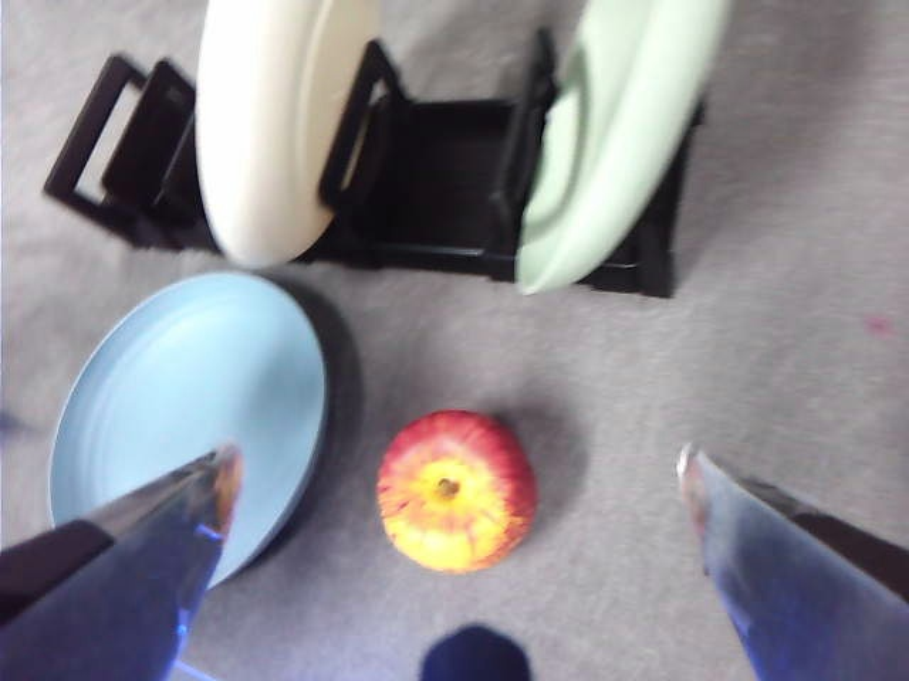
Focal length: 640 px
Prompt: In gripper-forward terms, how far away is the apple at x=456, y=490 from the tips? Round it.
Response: Something like 11 cm.

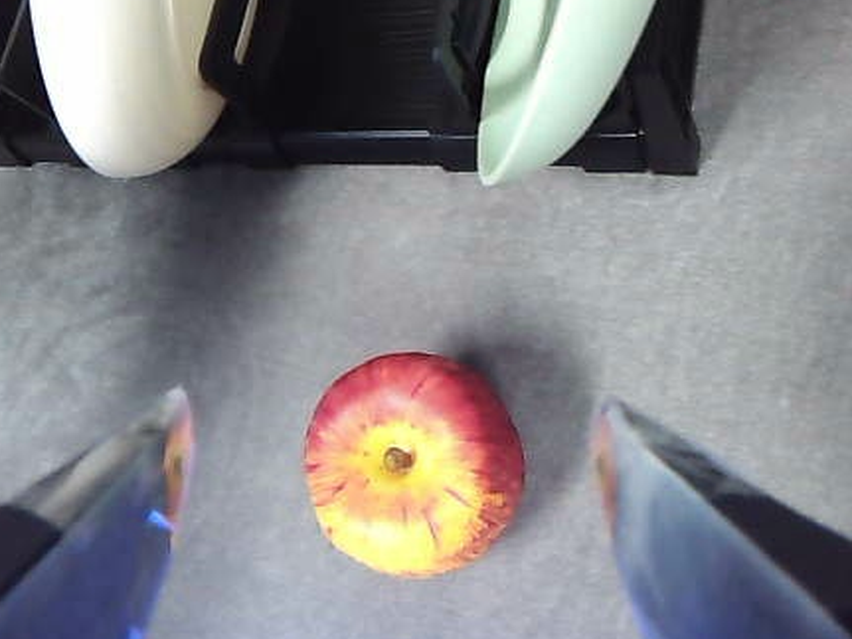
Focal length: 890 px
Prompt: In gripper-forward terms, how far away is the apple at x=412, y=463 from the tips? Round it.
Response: Something like 12 cm.

